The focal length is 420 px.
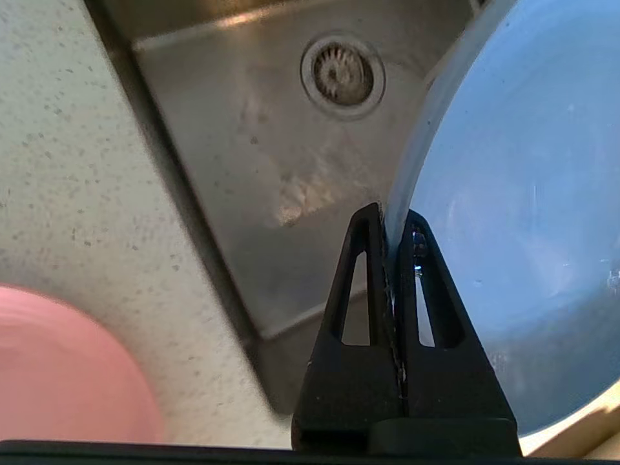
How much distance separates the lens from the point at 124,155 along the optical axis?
28.0 cm

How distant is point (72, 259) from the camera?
269mm

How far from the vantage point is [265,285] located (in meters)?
0.515

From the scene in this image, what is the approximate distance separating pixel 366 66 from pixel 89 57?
0.371 metres

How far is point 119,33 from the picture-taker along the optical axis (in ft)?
1.492

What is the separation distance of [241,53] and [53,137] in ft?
0.994

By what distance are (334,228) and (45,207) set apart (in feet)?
1.090

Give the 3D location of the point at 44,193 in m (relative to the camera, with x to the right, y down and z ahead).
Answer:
(-0.161, -0.024, 0.269)

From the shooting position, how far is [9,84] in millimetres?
269

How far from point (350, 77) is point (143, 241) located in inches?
15.02

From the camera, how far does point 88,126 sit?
0.277m

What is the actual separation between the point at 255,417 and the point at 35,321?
148mm

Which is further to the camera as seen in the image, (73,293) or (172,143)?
(172,143)

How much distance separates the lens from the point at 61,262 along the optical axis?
0.877 feet

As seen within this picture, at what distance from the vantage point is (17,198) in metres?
0.265

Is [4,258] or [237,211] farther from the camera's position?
[237,211]

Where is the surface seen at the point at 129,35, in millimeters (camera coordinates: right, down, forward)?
(-193, -213, 470)

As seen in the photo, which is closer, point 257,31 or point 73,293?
point 73,293

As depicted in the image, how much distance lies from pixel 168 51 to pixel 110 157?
27.5cm

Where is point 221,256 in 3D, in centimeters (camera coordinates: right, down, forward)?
(-10.2, 2.9, 50.0)

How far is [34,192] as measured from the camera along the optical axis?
0.877 feet
